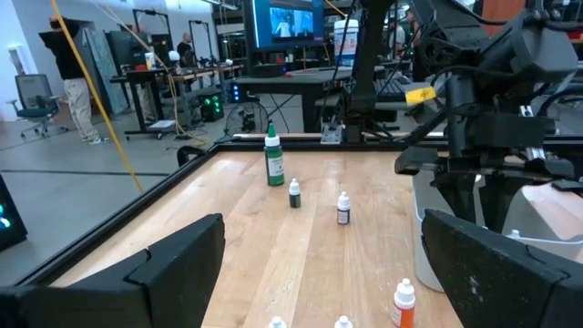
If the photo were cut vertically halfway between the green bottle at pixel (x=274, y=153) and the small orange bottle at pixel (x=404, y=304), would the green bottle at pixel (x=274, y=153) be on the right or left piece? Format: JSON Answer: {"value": "left"}
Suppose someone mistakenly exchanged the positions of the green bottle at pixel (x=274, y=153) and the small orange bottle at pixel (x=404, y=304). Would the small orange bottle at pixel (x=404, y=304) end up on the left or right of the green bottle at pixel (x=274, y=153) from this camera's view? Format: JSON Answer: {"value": "left"}
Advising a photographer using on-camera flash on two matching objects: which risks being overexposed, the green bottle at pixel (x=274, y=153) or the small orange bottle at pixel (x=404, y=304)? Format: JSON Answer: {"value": "the small orange bottle"}
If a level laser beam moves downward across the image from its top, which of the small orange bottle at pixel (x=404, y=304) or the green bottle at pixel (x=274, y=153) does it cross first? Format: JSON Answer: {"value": "the green bottle"}
